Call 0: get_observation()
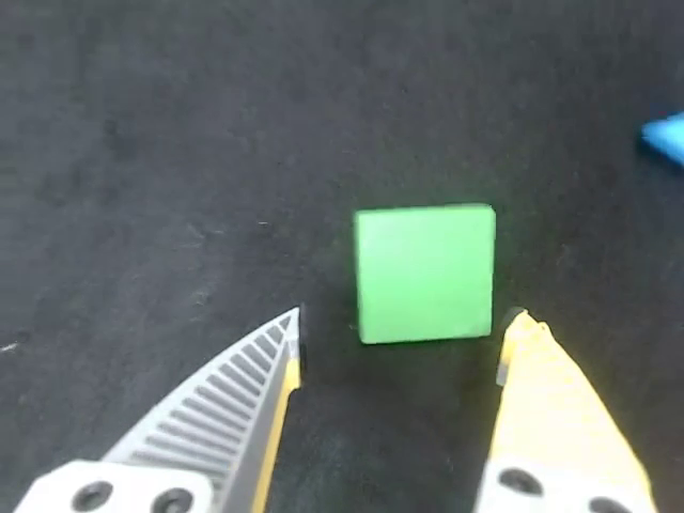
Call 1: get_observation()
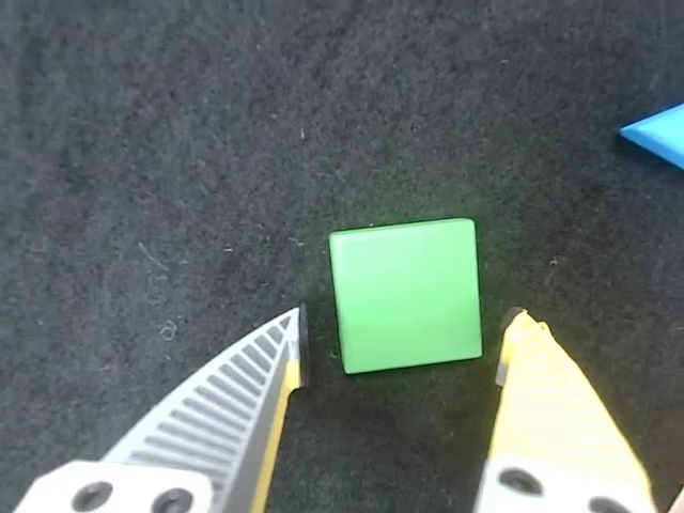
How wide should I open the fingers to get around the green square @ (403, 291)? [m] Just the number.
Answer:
0.038
